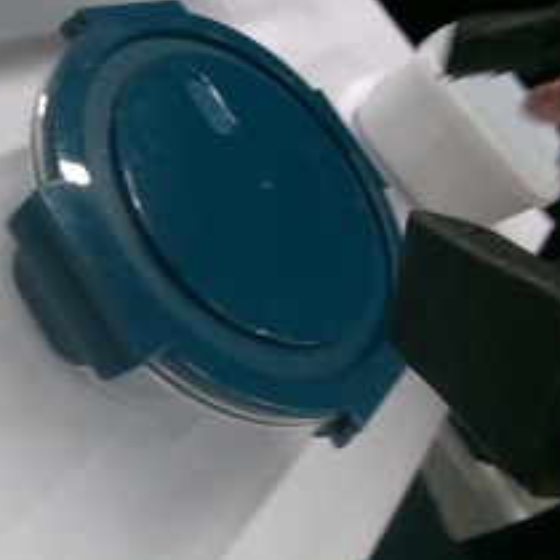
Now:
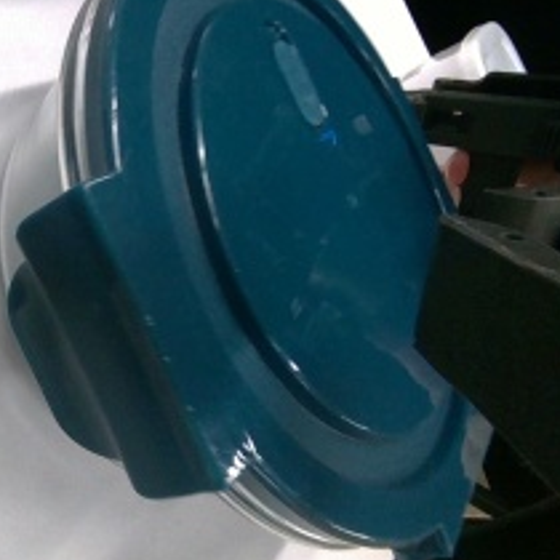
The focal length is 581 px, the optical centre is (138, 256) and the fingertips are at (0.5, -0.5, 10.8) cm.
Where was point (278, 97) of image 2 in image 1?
[191, 119]
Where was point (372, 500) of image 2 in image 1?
[294, 387]
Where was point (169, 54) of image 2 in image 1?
[100, 104]
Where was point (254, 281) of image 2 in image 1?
[173, 240]
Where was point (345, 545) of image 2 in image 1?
[276, 421]
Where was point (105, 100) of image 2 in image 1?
[51, 138]
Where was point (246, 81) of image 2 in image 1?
[162, 112]
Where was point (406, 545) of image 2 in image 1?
[325, 418]
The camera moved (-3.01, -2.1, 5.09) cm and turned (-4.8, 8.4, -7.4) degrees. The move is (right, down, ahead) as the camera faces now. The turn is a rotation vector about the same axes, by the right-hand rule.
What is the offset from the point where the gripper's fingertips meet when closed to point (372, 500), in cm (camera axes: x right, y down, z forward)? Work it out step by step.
Same point in image 1: (294, 387)
Lens distortion: small
Corrected for the turn = (294, 387) rotated by (4.8, -8.4, 7.4) degrees = (190, 347)
Shift in x = 190 - 372 = -182 px
Pixels from centre = 190 - 138 = 52 px
Depth = (focal length * move right - pixels from centre * move ahead) / shift = (581 * (-3.01) - 52 * 5.09) / (-182) = (-1748.81 - 264.68) / (-182) = -2013.49 / (-182) = 11.1 cm
Right of the camera = (x - centre x) * depth / focal length = (372 - 138) * 11.1 / 581 = 4.5 cm
Down from the camera = (y - centre y) * depth / focal length = (500 - 256) * 11.1 / 581 = 4.7 cm
From the fingertips = (right, down, depth) - fingertips = (4.5, 4.7, 11.1) - (0.5, -0.5, 10.8) = (4.0, 5.2, 0.3) cm
Would the fingertips close on that exact spot? no
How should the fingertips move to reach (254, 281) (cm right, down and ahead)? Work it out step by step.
Same point in image 1: (173, 240)
Lens distortion: small
Corrected for the turn = (173, 240) rotated by (4.8, -8.4, 7.4) degrees = (93, 190)
Shift in x = 93 - 254 = -161 px
Pixels from centre = 93 - 138 = -45 px
Depth = (focal length * move right - pixels from centre * move ahead) / shift = (581 * (-3.01) - (-45) * 5.09) / (-161) = (-1748.81 - (-229.05)) / (-161) = -1519.76 / (-161) = 9.4 cm
Right of the camera = (x - centre x) * depth / focal length = (254 - 138) * 9.4 / 581 = 1.9 cm
Down from the camera = (y - centre y) * depth / focal length = (281 - 256) * 9.4 / 581 = 0.4 cm
From the fingertips = (right, down, depth) - fingertips = (1.9, 0.4, 9.4) - (0.5, -0.5, 10.8) = (1.4, 0.9, -1.4) cm
Would the fingertips close on that exact spot? yes
